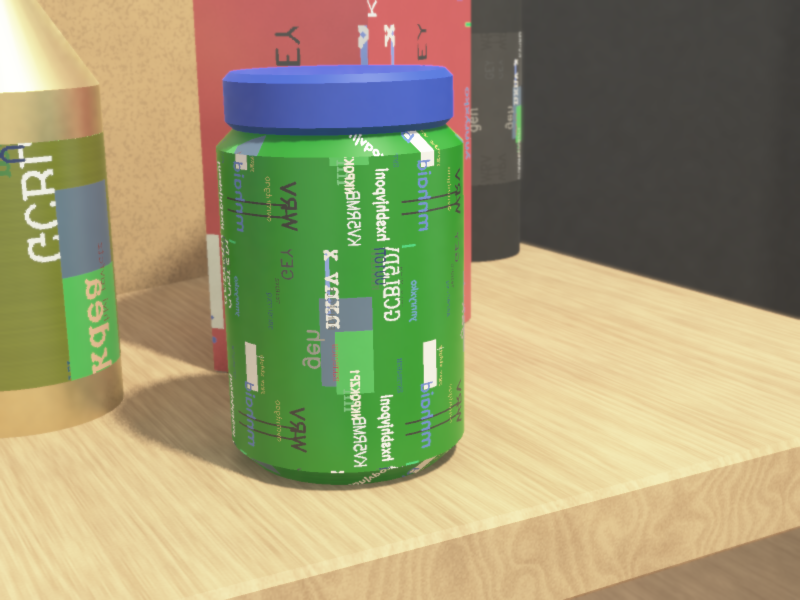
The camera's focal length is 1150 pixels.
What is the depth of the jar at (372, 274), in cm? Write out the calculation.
Actual span ≈ 6.5 cm
Opposite edges: (223, 275), (463, 274)
Apparent span = √((463 - 223)² + (275 - 274)²) = 240 px
Depth = focal length × actual span / apparent span = 1150 × 6.5 / 240 = 31.1 cm
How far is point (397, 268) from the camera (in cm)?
29.4
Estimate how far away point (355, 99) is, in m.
0.284
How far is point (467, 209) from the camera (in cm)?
46.4
